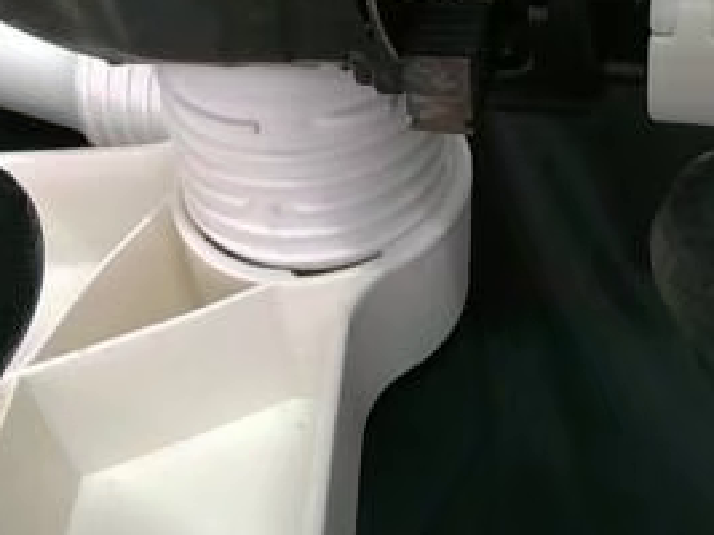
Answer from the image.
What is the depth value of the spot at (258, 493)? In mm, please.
202

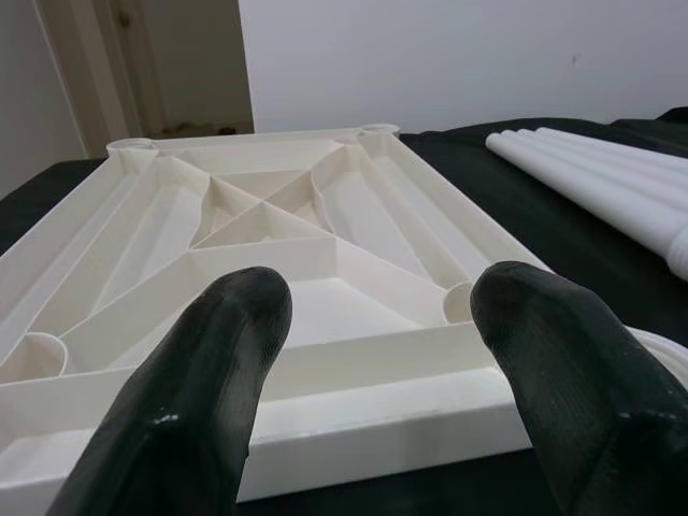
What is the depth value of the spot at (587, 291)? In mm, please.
76

